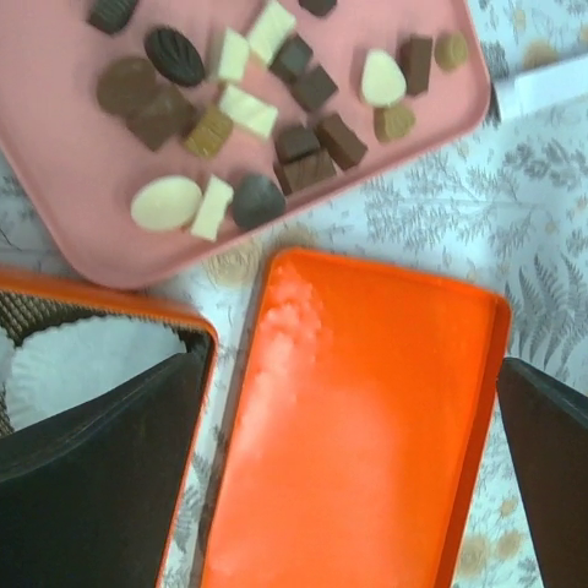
With col = int(2 * x / width), which index would the pink tray located at (25, 49) get, column 1 or column 0?
Answer:
column 0
Sorting the image centre and the pink tray located at (25, 49) by x ascending, which comes first, the object or the centre?
Answer:
the object
